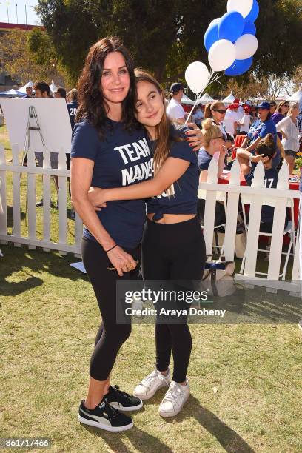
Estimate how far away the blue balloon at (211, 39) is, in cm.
601.6
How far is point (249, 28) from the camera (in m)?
5.961
